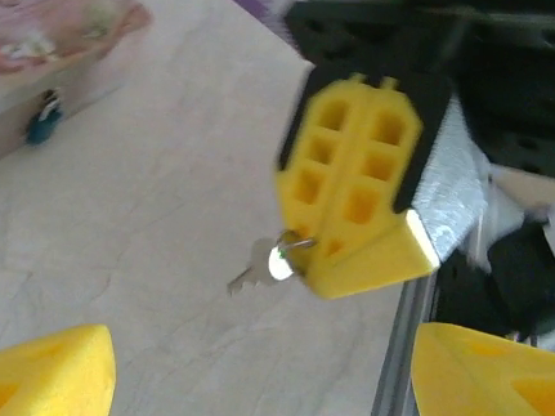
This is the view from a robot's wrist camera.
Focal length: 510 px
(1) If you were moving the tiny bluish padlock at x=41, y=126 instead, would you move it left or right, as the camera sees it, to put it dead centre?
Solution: Right.
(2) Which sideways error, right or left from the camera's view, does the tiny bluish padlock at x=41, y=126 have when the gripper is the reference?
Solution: Left.
